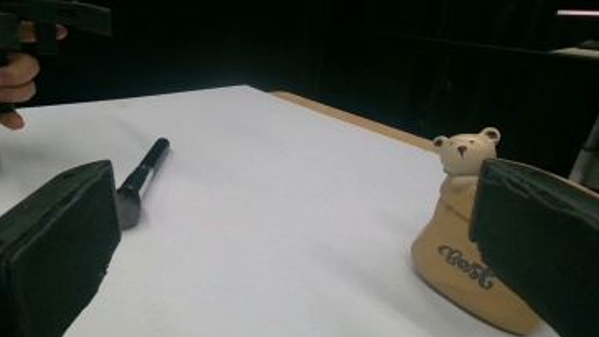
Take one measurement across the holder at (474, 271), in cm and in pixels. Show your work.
Physical size ≈ 11.0 cm
Opposite edges: (443, 135), (482, 319)
Size in pixels = √((482 - 443)² + (319 - 135)²) = 188 px
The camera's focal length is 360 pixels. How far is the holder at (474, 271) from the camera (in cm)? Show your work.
Depth = focal length × physical size / size in pixels = 360 × 11.0 / 188 = 21.1 cm
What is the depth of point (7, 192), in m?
0.308
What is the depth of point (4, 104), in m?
0.336
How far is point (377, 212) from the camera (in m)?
0.319
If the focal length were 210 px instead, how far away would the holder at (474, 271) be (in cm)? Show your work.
Depth = focal length × physical size / size in pixels = 210 × 11.0 / 188 = 12.3 cm
